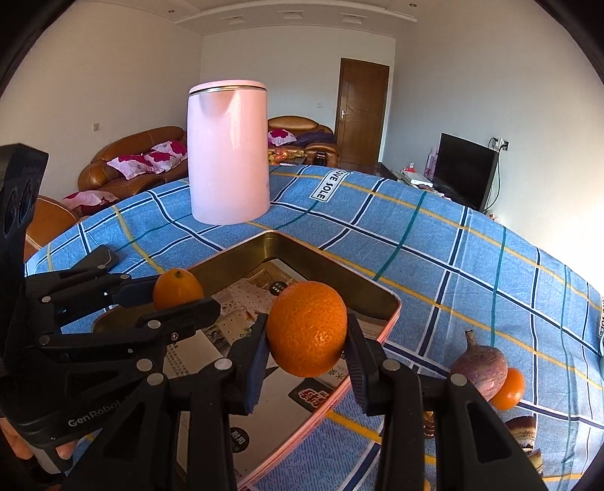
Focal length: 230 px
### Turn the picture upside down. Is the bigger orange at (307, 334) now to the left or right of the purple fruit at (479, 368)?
Right

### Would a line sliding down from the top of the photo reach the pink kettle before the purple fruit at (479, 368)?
Yes

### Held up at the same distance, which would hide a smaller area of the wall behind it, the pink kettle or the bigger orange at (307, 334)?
The bigger orange

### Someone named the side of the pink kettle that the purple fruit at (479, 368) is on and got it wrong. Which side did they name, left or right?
Left

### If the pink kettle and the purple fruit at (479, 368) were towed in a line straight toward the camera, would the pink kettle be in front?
No

